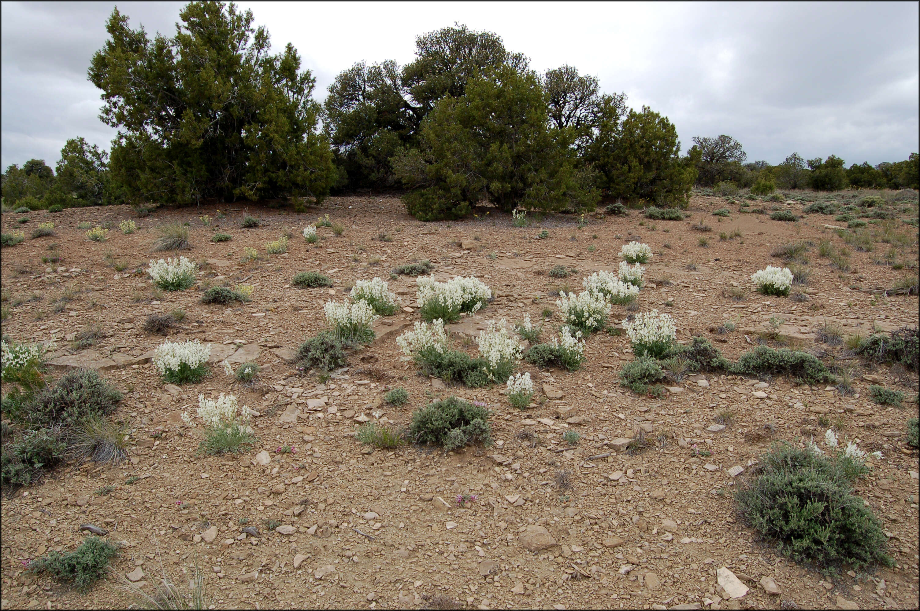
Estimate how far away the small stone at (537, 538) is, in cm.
300.6
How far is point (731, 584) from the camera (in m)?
2.66
